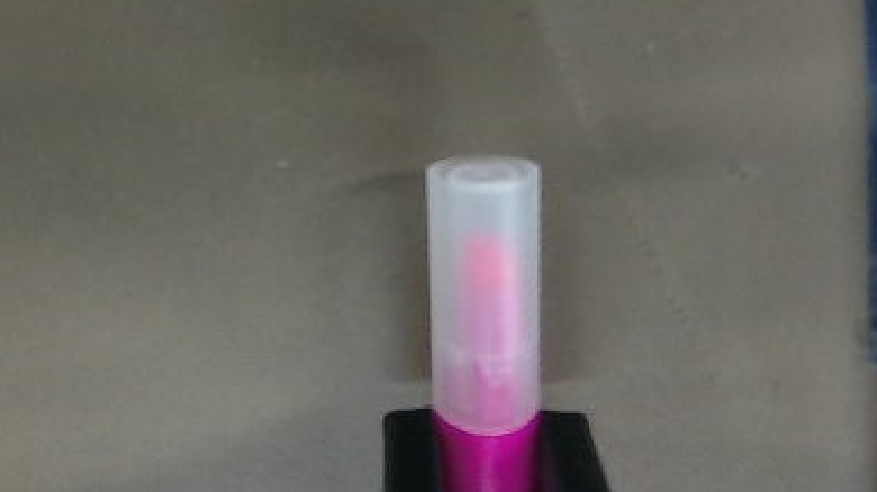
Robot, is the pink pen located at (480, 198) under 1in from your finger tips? No.
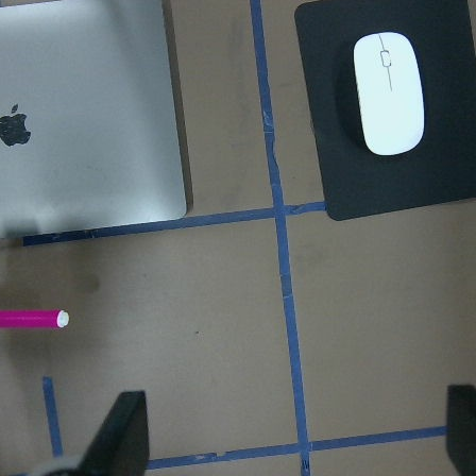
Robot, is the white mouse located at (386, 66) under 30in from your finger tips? Yes.
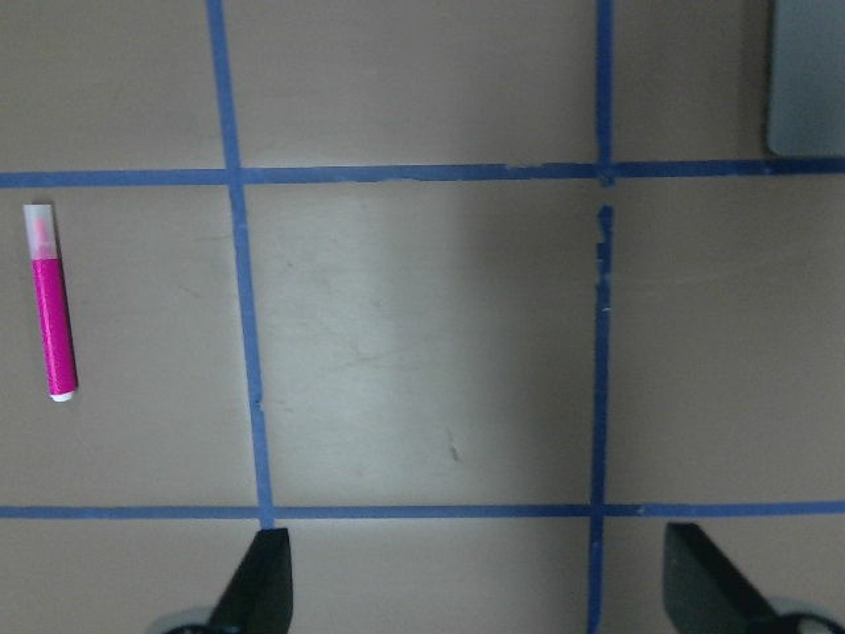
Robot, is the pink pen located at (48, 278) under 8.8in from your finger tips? No.
